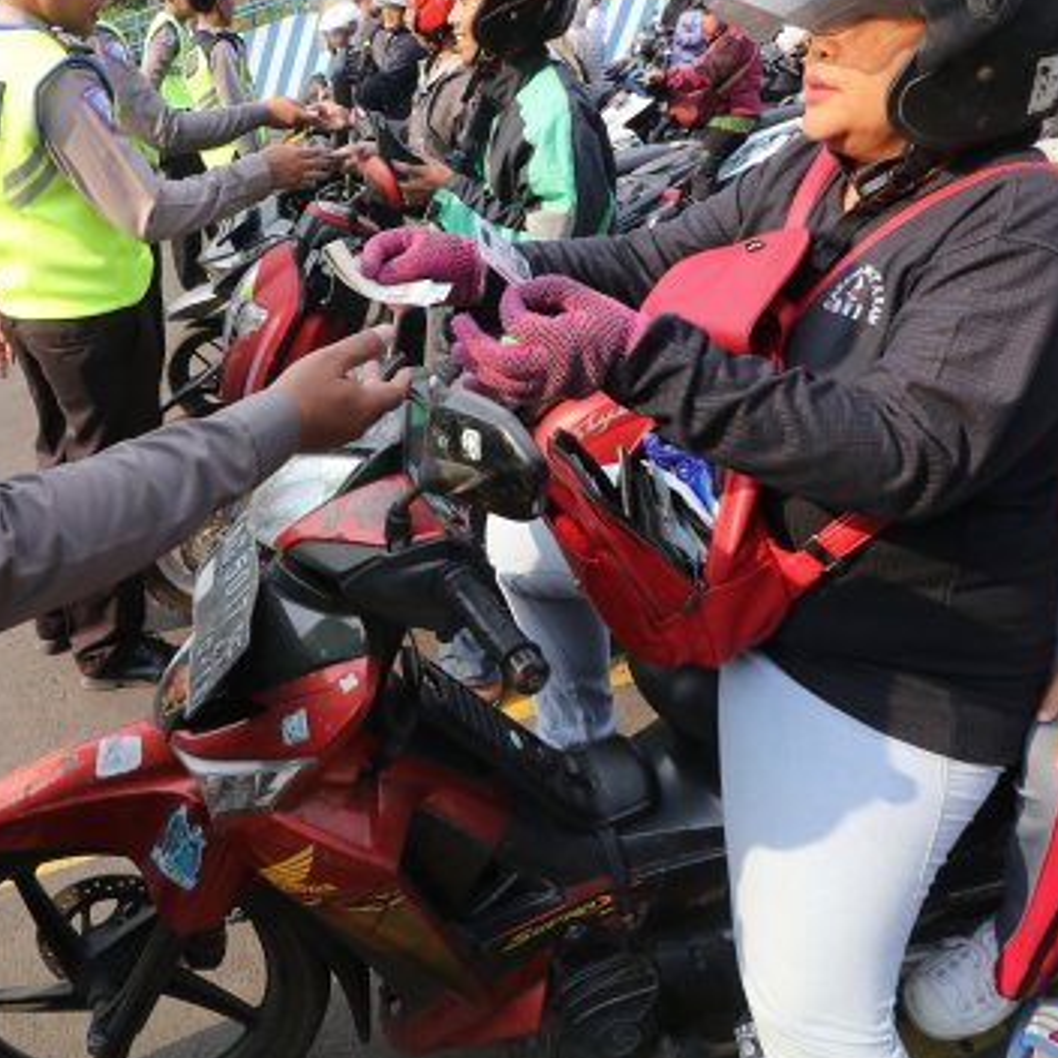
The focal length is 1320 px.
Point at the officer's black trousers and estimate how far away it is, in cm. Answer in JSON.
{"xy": [88, 422], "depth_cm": 277.9}
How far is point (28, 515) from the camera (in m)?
1.033
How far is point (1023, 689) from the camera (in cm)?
142.8
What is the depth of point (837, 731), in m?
1.442
